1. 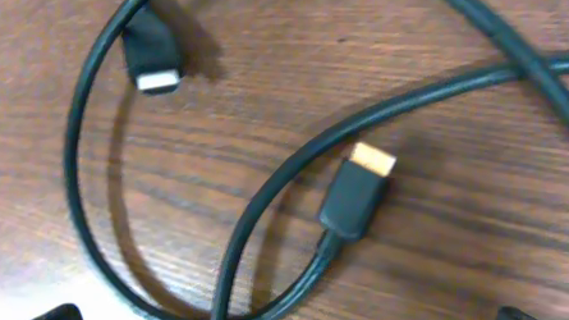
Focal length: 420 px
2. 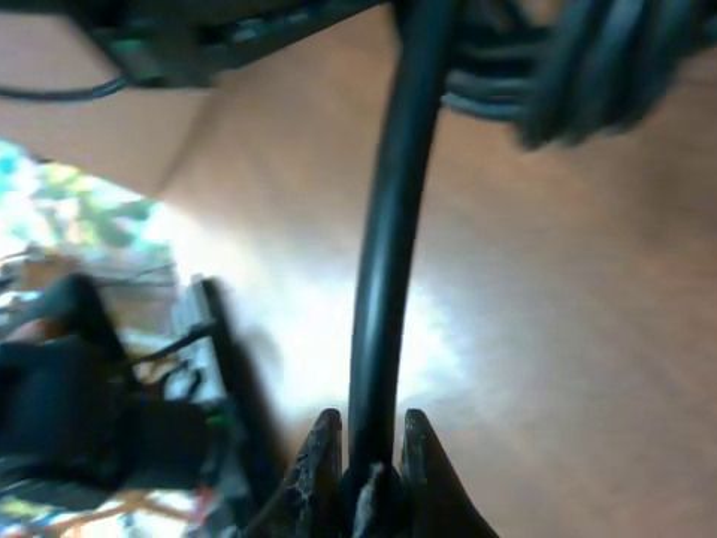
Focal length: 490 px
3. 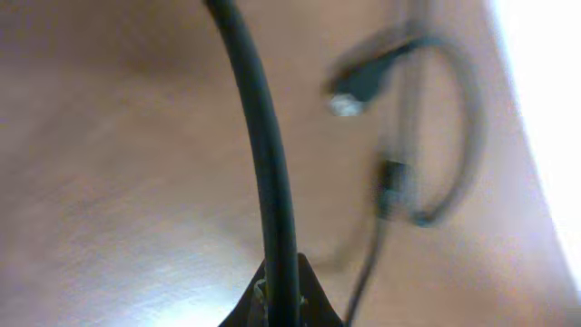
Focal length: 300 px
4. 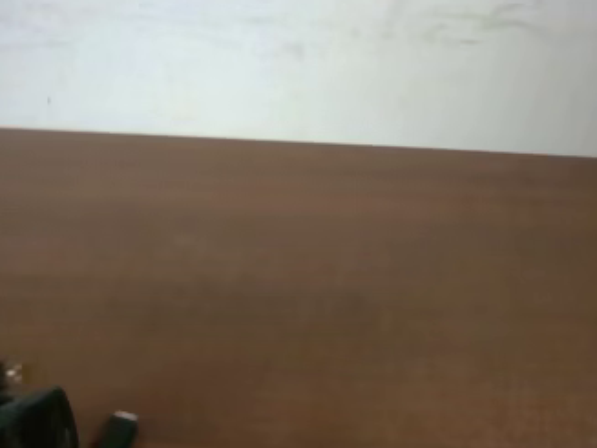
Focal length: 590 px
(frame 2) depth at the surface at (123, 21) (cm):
11
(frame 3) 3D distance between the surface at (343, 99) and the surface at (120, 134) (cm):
12
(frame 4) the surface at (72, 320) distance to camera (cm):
39
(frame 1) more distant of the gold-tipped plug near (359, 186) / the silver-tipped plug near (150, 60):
silver-tipped plug
